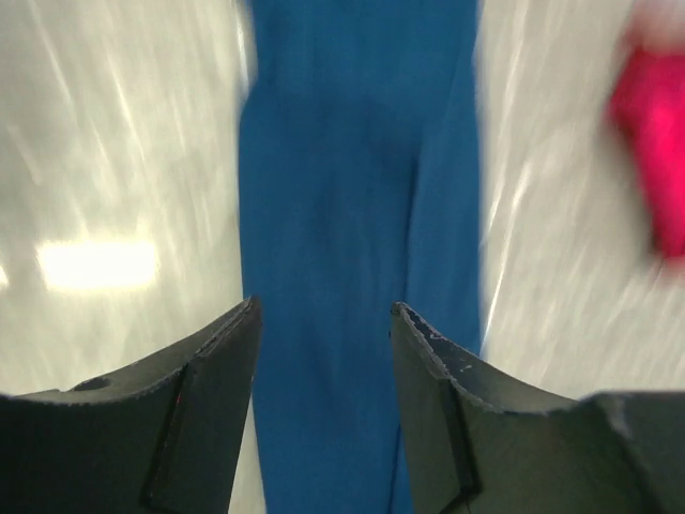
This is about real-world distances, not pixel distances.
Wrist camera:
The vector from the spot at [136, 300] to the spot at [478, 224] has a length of 0.290 metres.
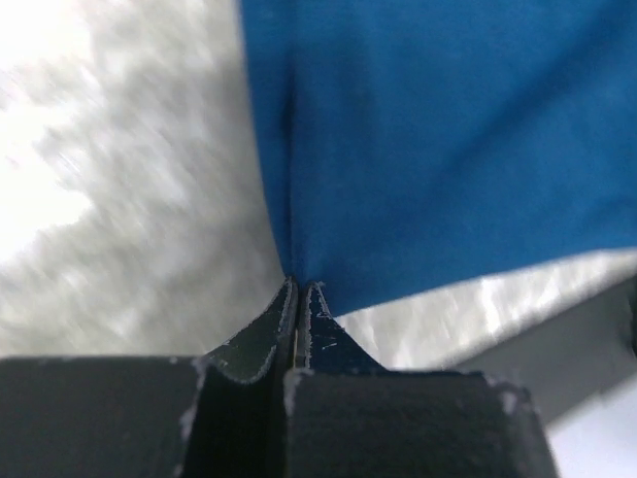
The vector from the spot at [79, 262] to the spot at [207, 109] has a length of 0.066 metres.
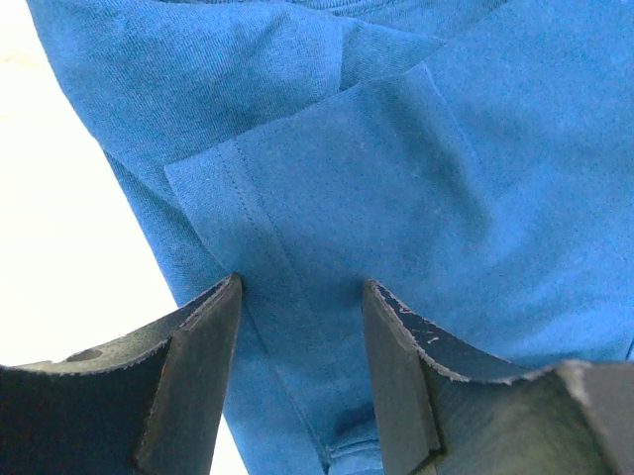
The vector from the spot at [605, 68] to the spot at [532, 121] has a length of 0.037 metres.
